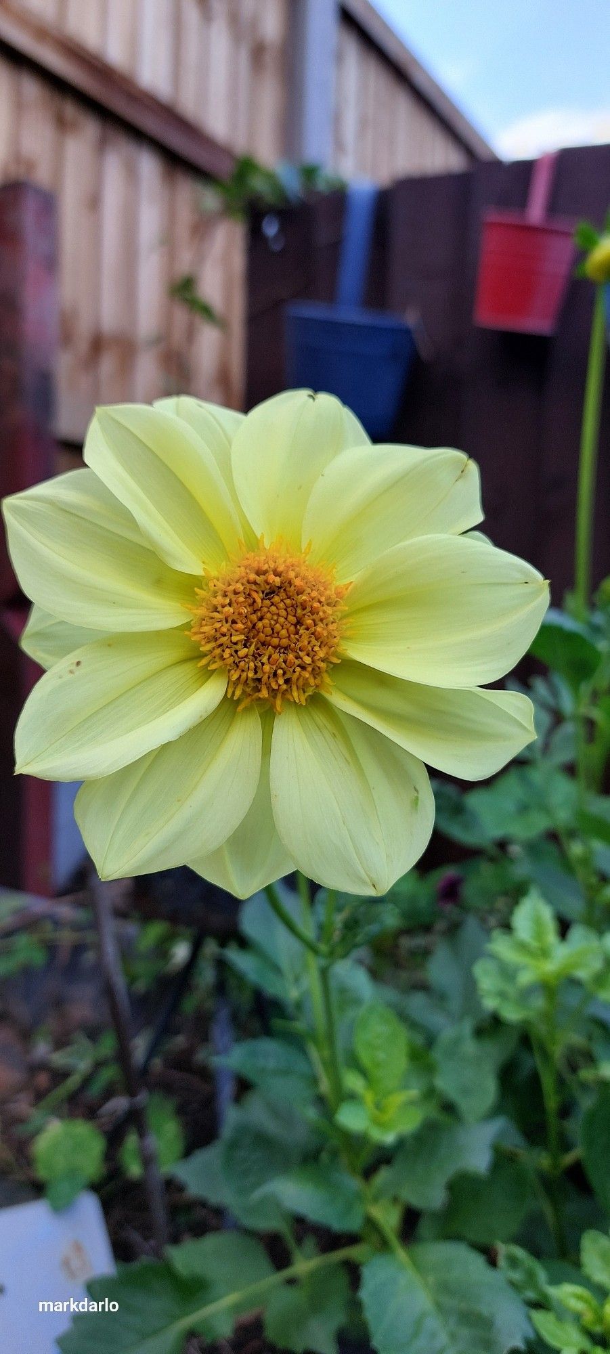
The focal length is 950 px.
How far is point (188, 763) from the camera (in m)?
0.163
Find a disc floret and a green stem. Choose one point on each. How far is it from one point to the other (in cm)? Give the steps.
Disc floret: pixel (270, 625), depth ≈ 16.8 cm
Green stem: pixel (550, 1111), depth ≈ 22.9 cm
Difference in the image plane ≈ 13.1 cm
Depth difference = 22.9 − 16.8 = 6.1 cm
Total distance = √(difference in the image plane² + depth difference²) = √(13.1² + 6.1²) = 14.5 cm
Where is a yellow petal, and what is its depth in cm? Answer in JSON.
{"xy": [113, 705], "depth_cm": 16.2}
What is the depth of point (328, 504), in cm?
17.0
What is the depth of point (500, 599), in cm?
15.6
